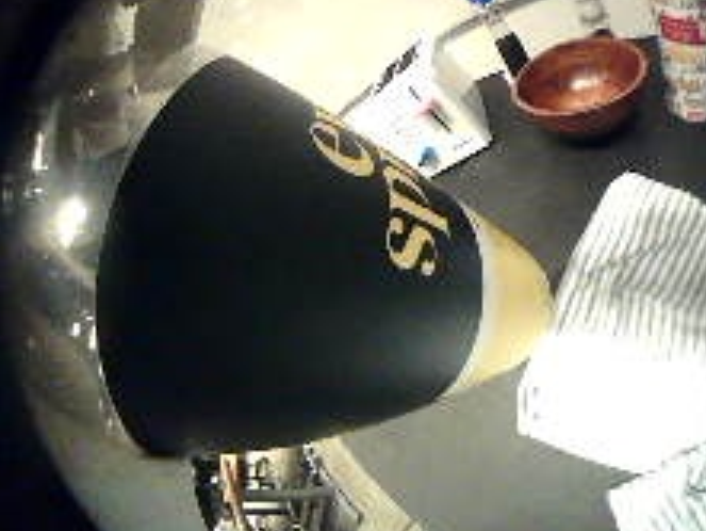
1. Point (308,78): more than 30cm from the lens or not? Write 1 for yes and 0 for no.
1
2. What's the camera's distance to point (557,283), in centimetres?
That's 19.4cm.
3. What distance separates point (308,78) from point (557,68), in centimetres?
Somewhere around 88.0cm.
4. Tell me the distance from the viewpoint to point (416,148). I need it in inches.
About 15.7in from the camera.
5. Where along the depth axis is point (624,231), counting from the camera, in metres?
Roughly 0.127m from the viewpoint.
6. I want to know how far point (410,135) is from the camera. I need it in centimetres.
Maybe 37.7cm.
